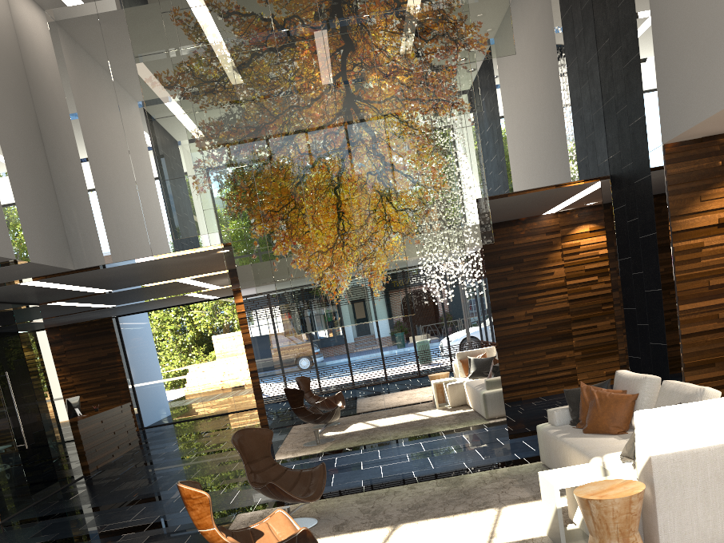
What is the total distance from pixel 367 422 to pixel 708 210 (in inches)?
163

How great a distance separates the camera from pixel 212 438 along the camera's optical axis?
12.8 metres

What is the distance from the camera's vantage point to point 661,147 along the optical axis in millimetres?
6891

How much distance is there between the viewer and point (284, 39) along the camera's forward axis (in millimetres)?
7367

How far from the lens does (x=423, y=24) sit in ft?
24.2

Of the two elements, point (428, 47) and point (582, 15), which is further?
point (582, 15)

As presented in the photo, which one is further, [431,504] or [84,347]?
[84,347]

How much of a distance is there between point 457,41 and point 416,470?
4266 millimetres

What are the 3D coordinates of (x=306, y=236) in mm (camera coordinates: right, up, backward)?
(-555, 326, -7244)

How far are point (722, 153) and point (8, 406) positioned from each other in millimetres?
8962

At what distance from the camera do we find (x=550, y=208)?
10.5 meters

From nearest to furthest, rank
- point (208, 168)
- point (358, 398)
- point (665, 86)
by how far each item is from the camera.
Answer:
point (665, 86)
point (208, 168)
point (358, 398)

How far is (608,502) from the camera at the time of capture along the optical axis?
11.6ft

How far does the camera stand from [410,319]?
8111mm

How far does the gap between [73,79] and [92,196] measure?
3.94 feet

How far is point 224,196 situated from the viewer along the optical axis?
727cm

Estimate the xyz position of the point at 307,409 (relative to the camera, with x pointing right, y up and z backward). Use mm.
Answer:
(-652, -1593, -8037)

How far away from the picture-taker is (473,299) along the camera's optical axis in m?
8.13

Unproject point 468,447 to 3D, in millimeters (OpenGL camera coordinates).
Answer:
(1273, -2050, -7971)

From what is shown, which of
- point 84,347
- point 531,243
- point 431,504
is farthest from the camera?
point 84,347

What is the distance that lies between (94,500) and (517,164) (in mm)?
6685

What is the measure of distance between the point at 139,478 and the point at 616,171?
24.6 feet

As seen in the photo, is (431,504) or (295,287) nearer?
(431,504)
